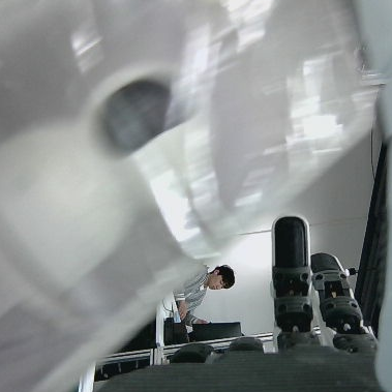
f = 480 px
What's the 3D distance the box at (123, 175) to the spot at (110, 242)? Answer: 2.1 cm.
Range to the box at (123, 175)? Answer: 14.8 cm.
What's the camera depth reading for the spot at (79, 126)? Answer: 14.4 cm.
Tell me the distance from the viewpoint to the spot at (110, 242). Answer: 14.9 cm.
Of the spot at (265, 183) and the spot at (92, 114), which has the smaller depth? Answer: The spot at (92, 114).
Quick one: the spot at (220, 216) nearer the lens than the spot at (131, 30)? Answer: No.
